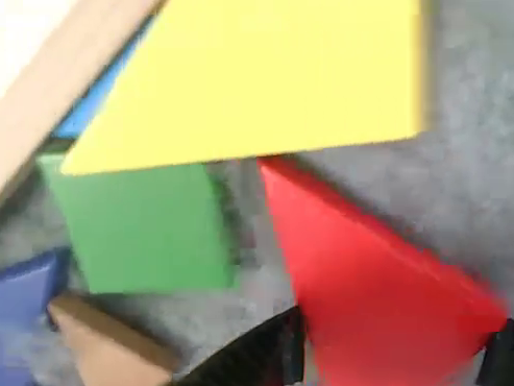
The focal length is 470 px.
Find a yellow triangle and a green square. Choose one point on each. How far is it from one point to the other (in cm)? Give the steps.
Yellow triangle: pixel (272, 82), depth: about 8.8 cm
Green square: pixel (141, 228), depth: about 10.7 cm
Difference across the image: about 4.1 cm
Depth difference = 10.7 - 8.8 = 1.9 cm
Distance = sqrt(difference across the image^2 + depth difference^2) = sqrt(4.1^2 + 1.9^2) = 4.5 cm
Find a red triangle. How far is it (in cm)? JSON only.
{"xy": [381, 300], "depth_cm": 10.9}
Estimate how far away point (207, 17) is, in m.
0.083
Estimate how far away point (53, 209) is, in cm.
11.6
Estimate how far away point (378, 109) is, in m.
0.089
